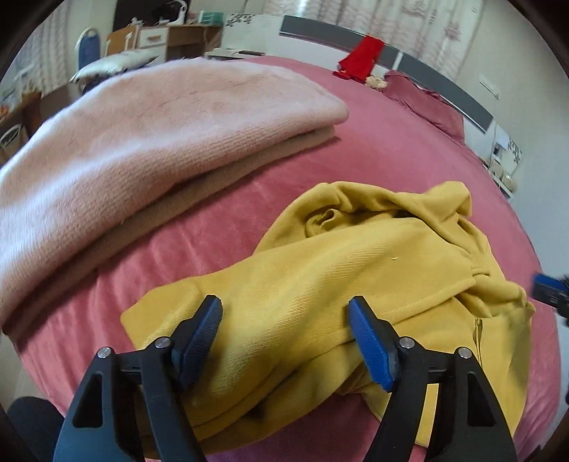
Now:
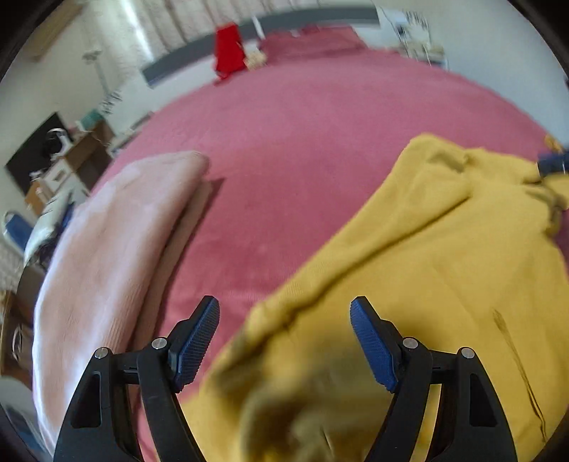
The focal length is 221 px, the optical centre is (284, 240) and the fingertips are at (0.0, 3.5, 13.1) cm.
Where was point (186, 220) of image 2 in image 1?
[309, 137]
